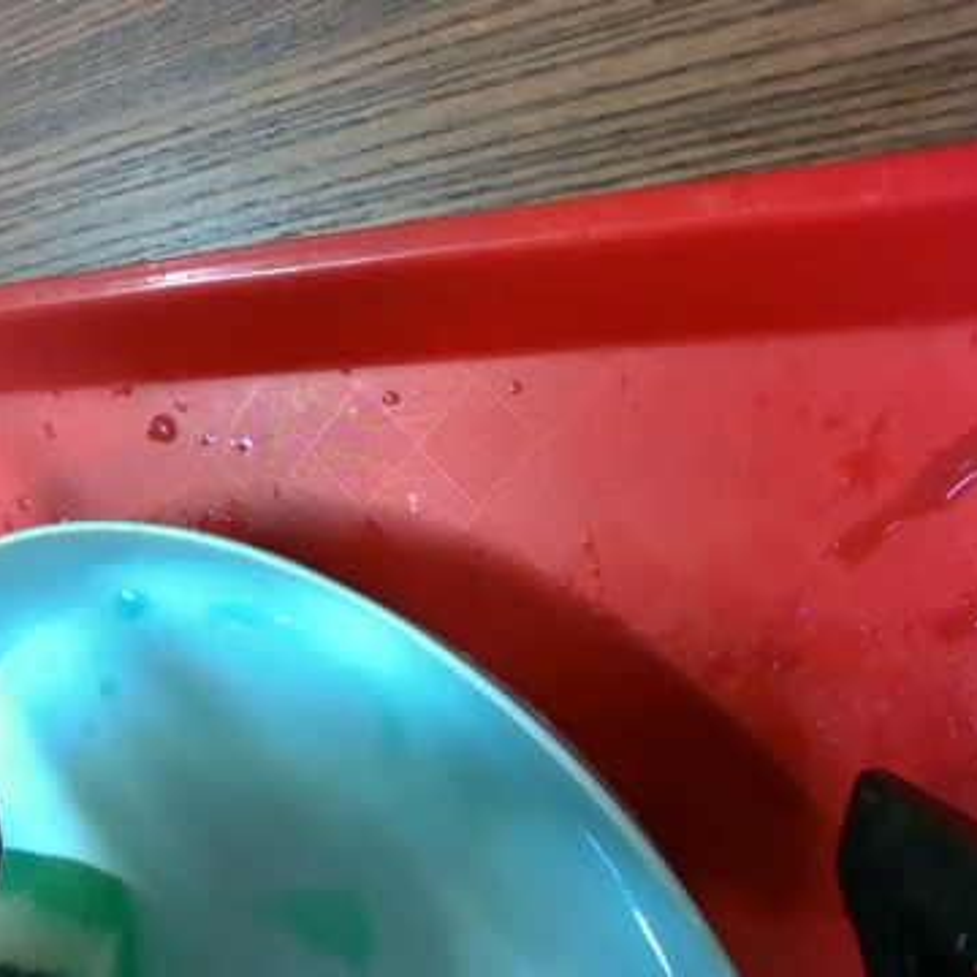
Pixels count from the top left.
Moving straight along its axis, the tool tip reaches the level of the wet tray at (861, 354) after 2.5 centimeters.
Right now, the plate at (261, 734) is 4.1 centimeters from the gripper tips.
With respect to the gripper tips, the lateral displacement of the wet tray is 5.0 centimeters to the right.
Per the wrist feed, pointing the jaws at the wet tray needs a move up.
